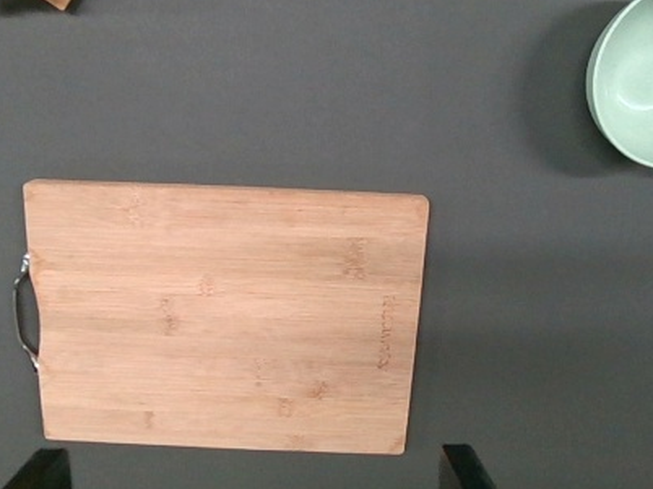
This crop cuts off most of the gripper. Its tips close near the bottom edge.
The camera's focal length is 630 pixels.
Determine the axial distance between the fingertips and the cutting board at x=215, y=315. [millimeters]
373 mm
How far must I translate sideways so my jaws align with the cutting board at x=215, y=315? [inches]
2.4 in left
